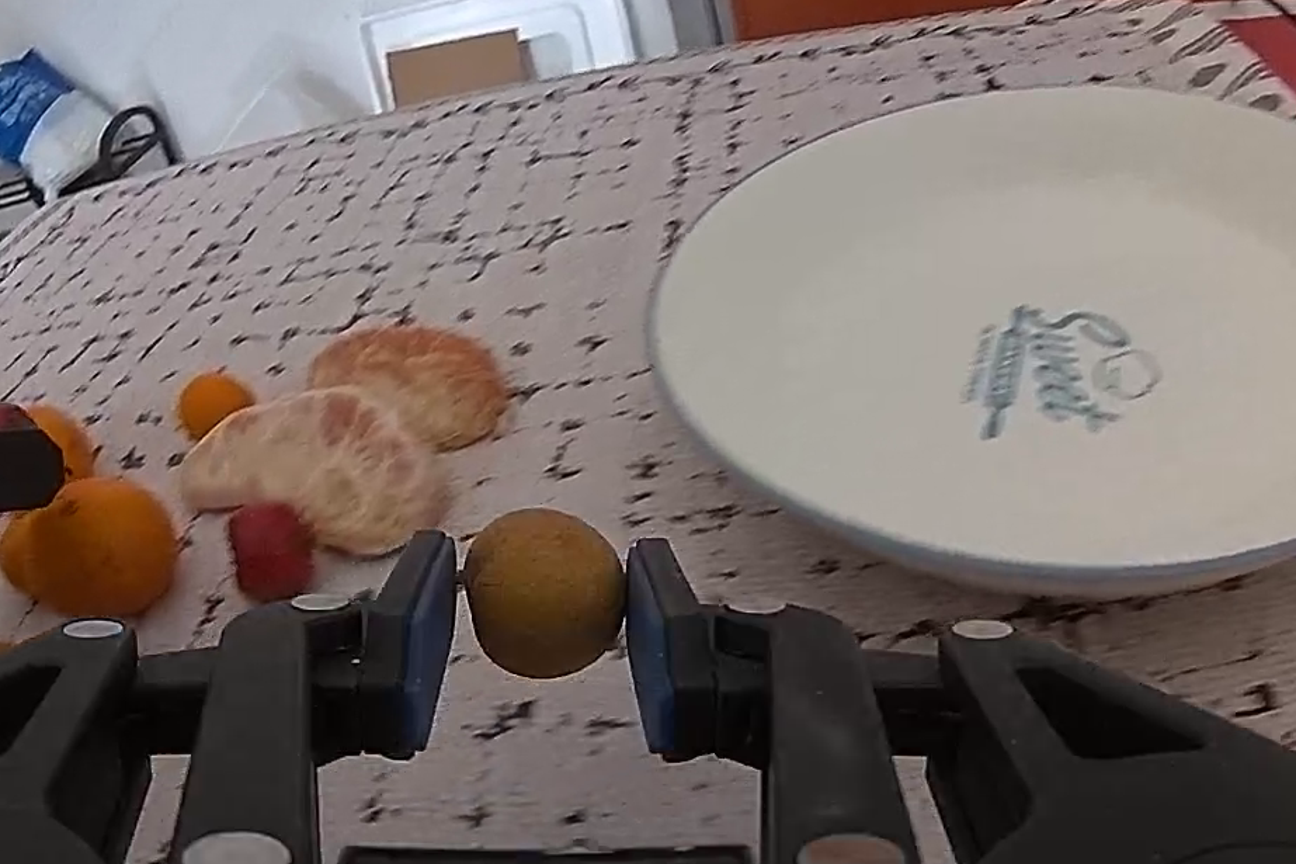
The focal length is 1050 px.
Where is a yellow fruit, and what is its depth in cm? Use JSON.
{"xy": [216, 389], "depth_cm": 31.3}
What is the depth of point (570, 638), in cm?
12.5
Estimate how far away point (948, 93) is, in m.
0.393
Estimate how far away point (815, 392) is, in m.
0.253
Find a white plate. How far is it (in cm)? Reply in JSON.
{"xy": [1020, 339], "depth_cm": 25.5}
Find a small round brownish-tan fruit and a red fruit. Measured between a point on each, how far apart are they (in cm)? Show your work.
Small round brownish-tan fruit: pixel (544, 580), depth ~ 12.7 cm
Red fruit: pixel (271, 542), depth ~ 24.5 cm
Offset across the image ~ 7.1 cm
Depth offset = 24.5 - 12.7 = 11.8 cm
Straight-line distance = sqrt(offset across the image**2 + depth offset**2) = sqrt(7.1**2 + 11.8**2) = 13.8 cm
